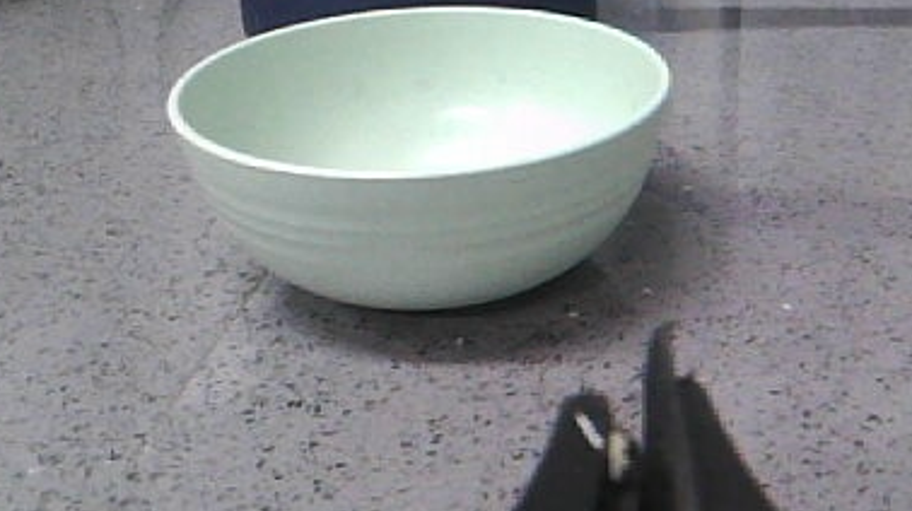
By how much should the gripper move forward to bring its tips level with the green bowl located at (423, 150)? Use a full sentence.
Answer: The approach depth from the fingertips to the green bowl is about 26.5 centimeters.
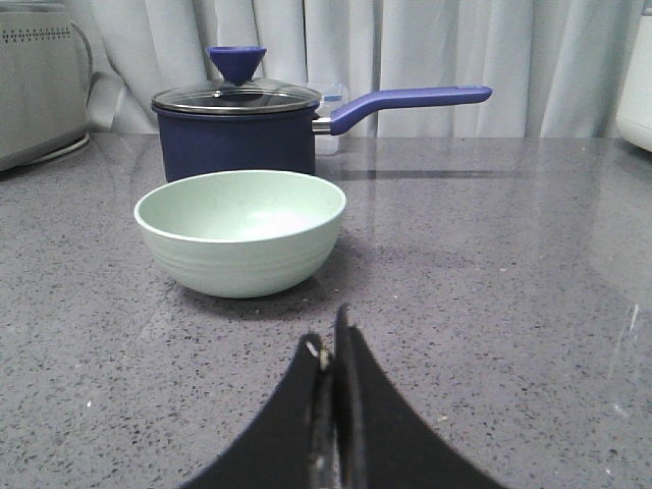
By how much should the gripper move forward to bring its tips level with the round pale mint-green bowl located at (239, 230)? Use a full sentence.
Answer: The approach depth from the fingertips to the round pale mint-green bowl is about 26.5 centimeters.
